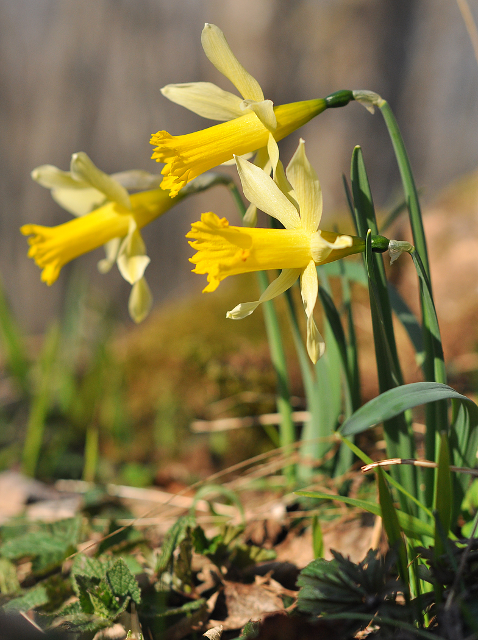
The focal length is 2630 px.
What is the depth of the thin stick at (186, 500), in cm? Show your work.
Edges: (56, 487), (338, 436)
Physical size ≈ 8.1 cm
Size in the image = √((338 − 56)² + (487 − 436)²) = 287 px
Depth = focal length × physical size / size in the image = 2630 × 8.1 / 287 = 74.2 cm
